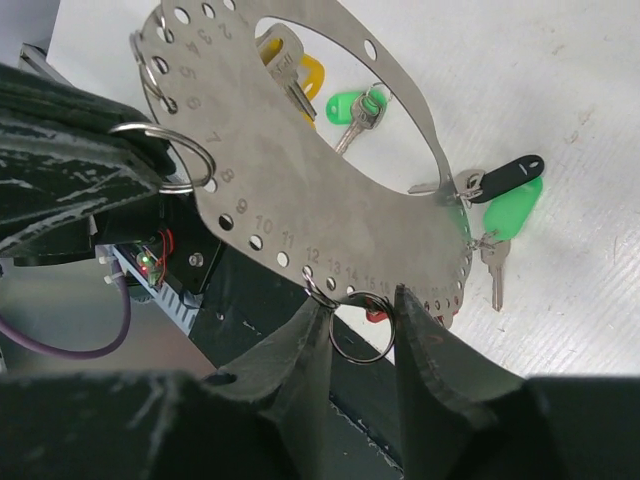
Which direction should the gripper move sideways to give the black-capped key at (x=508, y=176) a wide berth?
left
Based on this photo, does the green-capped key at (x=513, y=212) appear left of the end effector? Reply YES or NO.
NO
